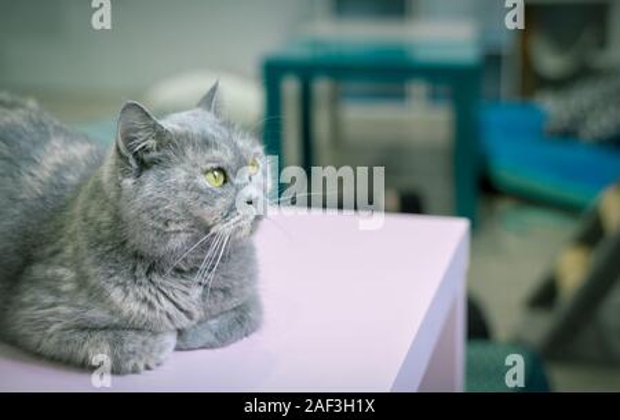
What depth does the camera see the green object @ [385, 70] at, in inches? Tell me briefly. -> The green object @ [385, 70] has a depth from the camera of 138.7 inches.
